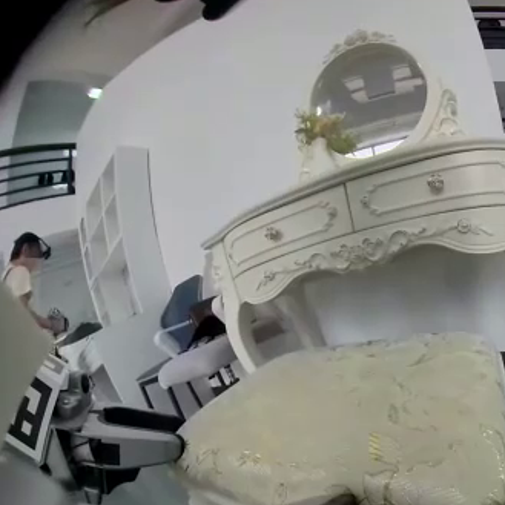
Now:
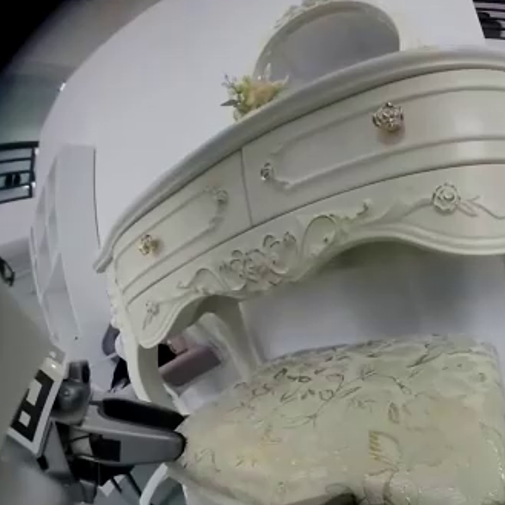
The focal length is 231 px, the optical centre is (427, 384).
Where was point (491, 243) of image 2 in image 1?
[486, 247]
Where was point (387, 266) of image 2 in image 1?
[421, 260]
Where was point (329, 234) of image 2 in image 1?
[403, 241]
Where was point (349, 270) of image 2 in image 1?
[392, 263]
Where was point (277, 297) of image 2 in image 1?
[334, 281]
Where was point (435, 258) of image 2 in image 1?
[456, 255]
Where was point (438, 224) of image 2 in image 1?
[459, 238]
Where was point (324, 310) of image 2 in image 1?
[372, 292]
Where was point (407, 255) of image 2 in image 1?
[436, 252]
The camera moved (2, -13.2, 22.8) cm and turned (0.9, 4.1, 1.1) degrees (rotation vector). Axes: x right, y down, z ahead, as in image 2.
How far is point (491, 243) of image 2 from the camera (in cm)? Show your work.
Same point in image 1: (486, 247)
Lens distortion: too large to triangulate
Depth ≈ 21.2 cm
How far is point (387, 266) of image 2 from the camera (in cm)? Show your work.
Same point in image 1: (421, 260)
Lens distortion: too large to triangulate
Depth ≈ 60.8 cm
